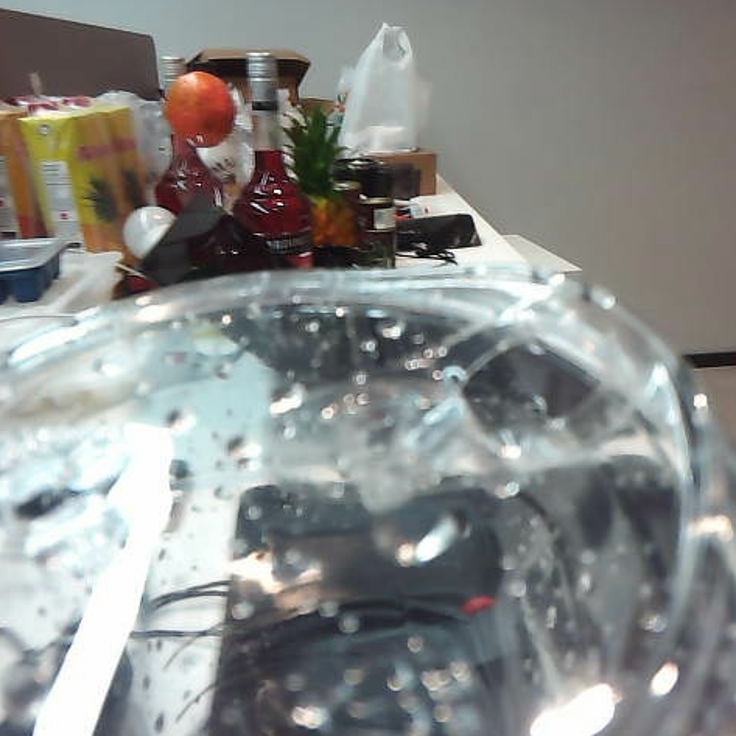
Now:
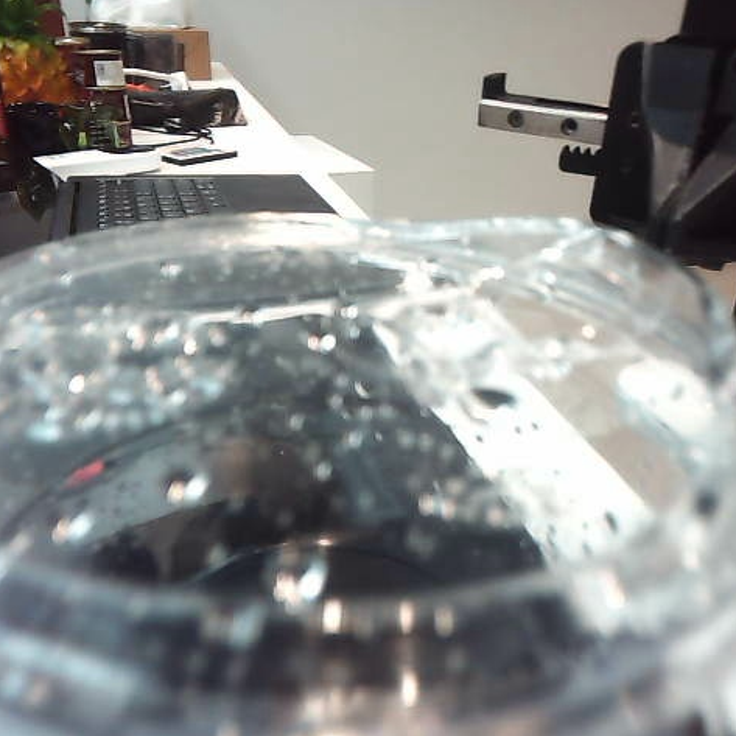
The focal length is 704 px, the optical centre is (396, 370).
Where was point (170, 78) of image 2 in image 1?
[411, 203]
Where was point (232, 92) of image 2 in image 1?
[468, 217]
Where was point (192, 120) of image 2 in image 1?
[436, 243]
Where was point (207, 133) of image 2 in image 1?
[451, 256]
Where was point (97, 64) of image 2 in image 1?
[376, 212]
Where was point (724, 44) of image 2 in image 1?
moved
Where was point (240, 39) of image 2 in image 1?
[454, 150]
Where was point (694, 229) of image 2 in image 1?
moved
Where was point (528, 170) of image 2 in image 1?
[733, 257]
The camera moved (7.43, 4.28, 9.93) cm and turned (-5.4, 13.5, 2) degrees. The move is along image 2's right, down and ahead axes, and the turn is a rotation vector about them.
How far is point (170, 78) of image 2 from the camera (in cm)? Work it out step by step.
In image 1: (411, 203)
Lens distortion: small
Without the rotation = (411, 203) rotated by (5.4, -13.5, -2) degrees = (233, 128)
Disparity in x = 233 - 170 = 63 px
Pixels from centre = 233 - 396 = -163 px
Depth = (focal length * move right - pixels from centre * move ahead) / disparity = (704 * 7.43 - (-163) * 9.93) / 63 = (5230.72 - (-1618.59)) / 63 = 6849.31 / 63 = 108.7 cm
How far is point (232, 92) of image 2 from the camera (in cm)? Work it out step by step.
In image 1: (468, 217)
Lens distortion: small
Without the rotation = (468, 217) rotated by (5.4, -13.5, -2) degrees = (294, 145)
Disparity in x = 294 - 232 = 62 px
Pixels from centre = 294 - 396 = -102 px
Depth = (focal length * move right - pixels from centre * move ahead) / disparity = (704 * 7.43 - (-102) * 9.93) / 62 = (5230.72 - (-1012.86)) / 62 = 6243.58 / 62 = 100.7 cm
